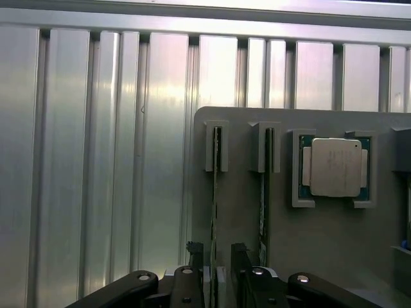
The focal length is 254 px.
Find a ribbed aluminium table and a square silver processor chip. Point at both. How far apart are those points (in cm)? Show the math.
Ribbed aluminium table: at (96, 160), depth ≈ 20.0 cm
Square silver processor chip: at (334, 167), depth ≈ 18.4 cm
Difference in the image plane ≈ 18.1 cm
Depth difference = 20.0 - 18.4 = 1.6 cm
Straight-line distance = √(difference in the image plane² + depth difference²) = √(18.1² + 1.6²) = 18.2 cm
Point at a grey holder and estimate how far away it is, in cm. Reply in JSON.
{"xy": [320, 237], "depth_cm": 19.6}
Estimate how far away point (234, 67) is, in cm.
20.5
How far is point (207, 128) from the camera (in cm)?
17.5
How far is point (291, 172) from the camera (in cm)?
19.0
